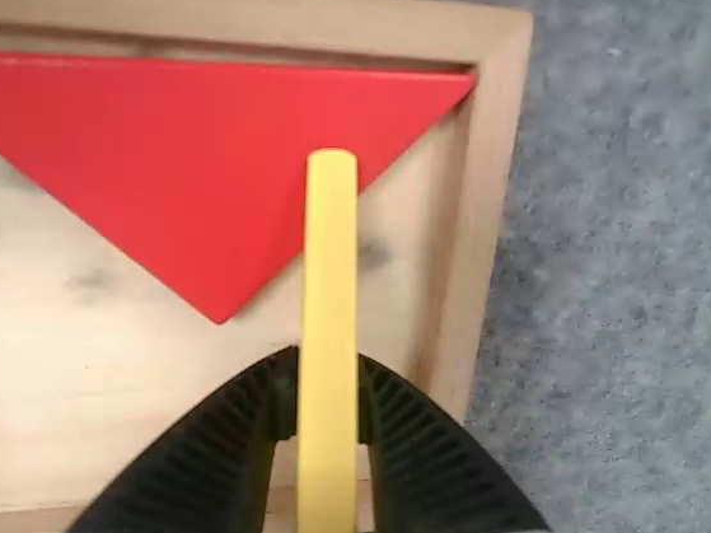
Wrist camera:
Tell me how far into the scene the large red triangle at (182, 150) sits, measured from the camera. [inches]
4.5in

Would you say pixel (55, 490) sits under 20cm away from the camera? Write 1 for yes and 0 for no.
1

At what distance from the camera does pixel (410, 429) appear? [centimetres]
10.4cm

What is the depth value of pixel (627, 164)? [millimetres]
158mm

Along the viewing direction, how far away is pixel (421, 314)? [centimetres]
15.3cm

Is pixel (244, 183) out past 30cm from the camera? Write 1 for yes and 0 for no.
0

